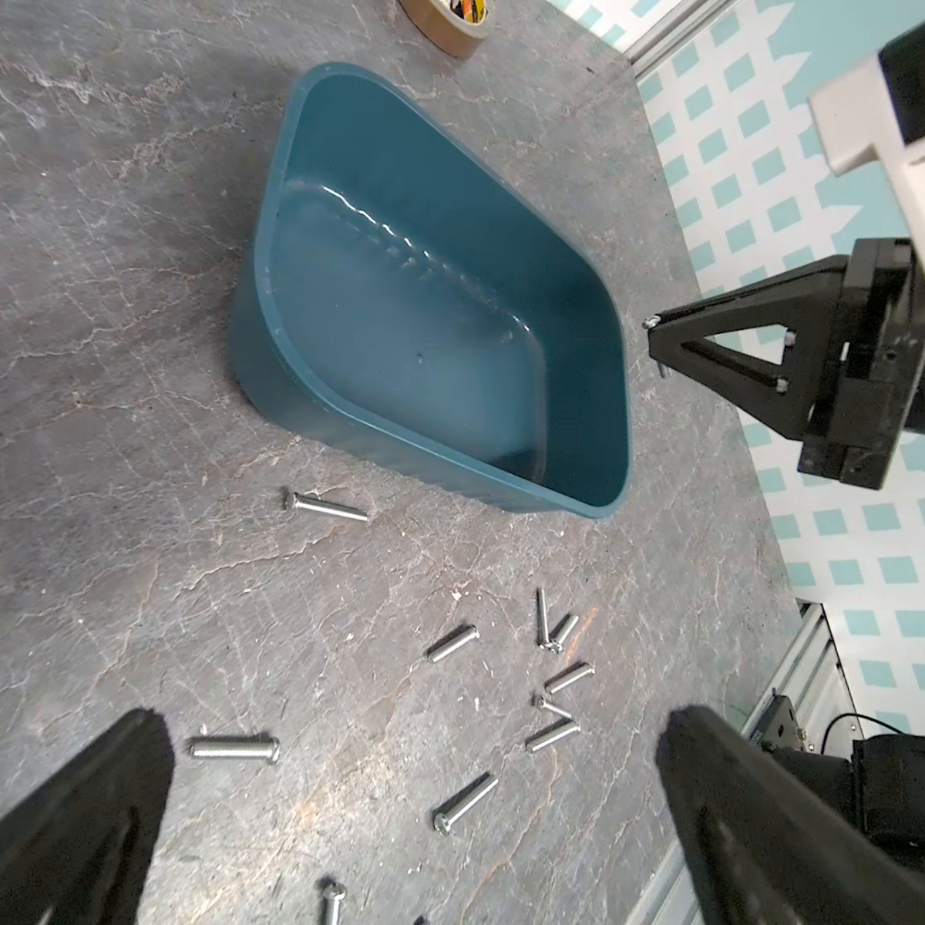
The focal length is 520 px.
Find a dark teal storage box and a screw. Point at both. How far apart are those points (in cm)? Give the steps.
Dark teal storage box: pixel (425, 335), depth ≈ 31.3 cm
Screw: pixel (472, 795), depth ≈ 25.9 cm
Difference in the image plane ≈ 22.8 cm
Depth difference = 31.3 − 25.9 = 5.4 cm
Straight-line distance = √(difference in the image plane² + depth difference²) = √(22.8² + 5.4²) = 23.4 cm
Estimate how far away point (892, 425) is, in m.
0.197
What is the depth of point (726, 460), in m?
0.573
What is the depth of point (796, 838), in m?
0.065
